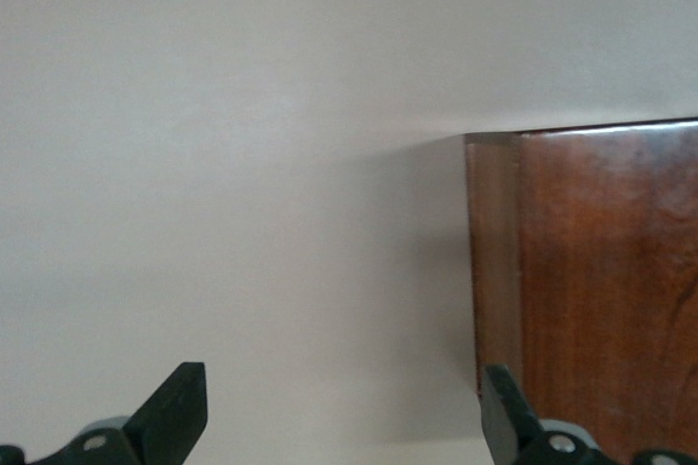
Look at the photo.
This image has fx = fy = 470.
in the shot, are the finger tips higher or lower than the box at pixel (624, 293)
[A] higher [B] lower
[B]

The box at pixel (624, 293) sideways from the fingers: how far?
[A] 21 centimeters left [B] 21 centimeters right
[B]

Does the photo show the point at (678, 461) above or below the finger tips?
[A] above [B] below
[B]

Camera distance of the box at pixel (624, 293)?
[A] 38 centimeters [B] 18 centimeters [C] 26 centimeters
[A]

